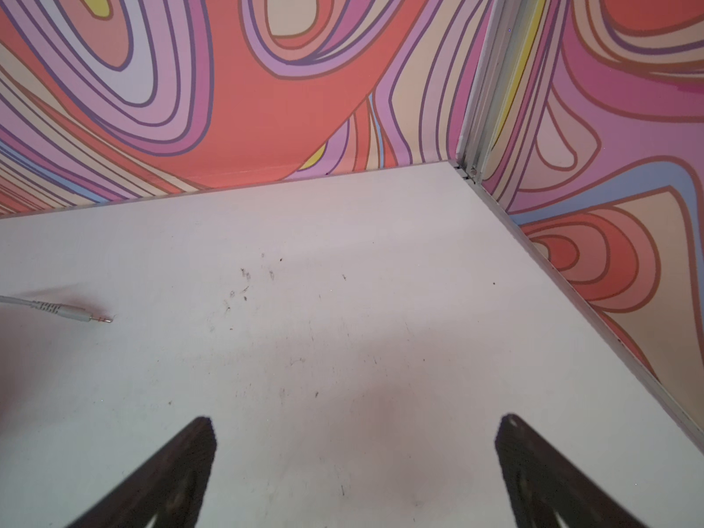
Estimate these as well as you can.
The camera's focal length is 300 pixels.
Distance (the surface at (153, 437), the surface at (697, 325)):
16.8 in
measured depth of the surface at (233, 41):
13.4 in
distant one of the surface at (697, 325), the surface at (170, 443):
the surface at (697, 325)
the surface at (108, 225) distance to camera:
14.2 in
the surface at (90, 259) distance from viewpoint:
12.6 in
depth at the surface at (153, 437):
8.1 in
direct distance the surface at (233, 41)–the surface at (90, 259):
10.9 in
